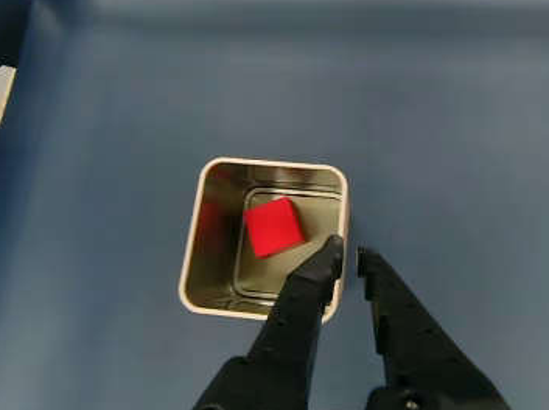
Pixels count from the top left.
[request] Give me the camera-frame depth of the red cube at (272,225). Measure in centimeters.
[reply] The red cube at (272,225) sits about 26.0 centimeters away.
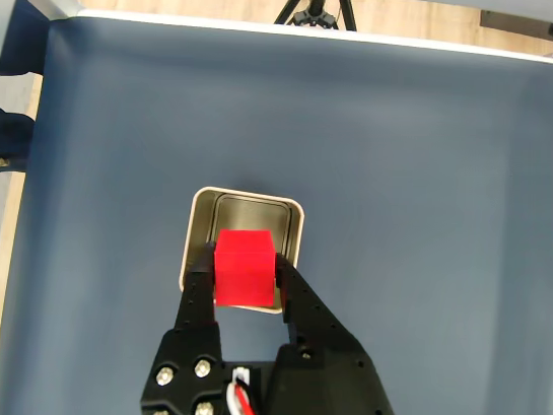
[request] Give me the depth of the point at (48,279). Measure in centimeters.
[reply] The point at (48,279) sits about 23.8 centimeters away.
